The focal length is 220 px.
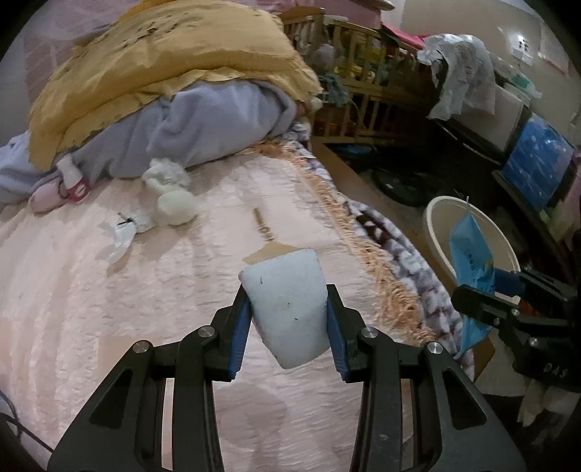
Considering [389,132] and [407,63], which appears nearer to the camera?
[407,63]

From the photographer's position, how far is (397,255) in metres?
0.242

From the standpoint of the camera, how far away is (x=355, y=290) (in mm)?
215

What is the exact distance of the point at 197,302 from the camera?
216 mm

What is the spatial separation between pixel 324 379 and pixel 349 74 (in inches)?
42.45

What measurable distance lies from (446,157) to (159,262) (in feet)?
5.015

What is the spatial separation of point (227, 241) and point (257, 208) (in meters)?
0.066

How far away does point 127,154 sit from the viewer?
305mm

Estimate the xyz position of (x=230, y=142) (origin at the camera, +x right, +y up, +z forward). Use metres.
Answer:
(-0.094, 0.155, 0.335)

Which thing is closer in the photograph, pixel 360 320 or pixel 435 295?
pixel 360 320

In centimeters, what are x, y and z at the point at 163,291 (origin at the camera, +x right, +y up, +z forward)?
(-14.4, -6.2, 22.5)

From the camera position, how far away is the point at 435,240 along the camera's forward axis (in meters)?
0.286

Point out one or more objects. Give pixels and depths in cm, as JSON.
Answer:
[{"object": "white foam chunk", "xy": [287, 305], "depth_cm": 10.2}]

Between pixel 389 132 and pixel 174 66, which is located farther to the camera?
pixel 389 132

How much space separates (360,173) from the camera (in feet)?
4.029

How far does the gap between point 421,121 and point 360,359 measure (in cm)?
136.2

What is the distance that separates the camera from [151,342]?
0.596ft

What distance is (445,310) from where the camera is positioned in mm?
201
